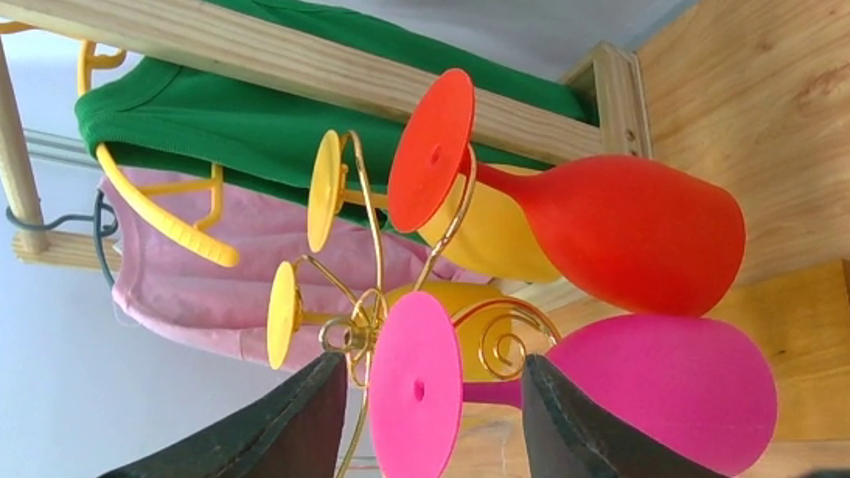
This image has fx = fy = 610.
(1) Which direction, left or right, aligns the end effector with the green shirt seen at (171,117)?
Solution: left
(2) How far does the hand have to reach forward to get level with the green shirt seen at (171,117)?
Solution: 25.4 cm.
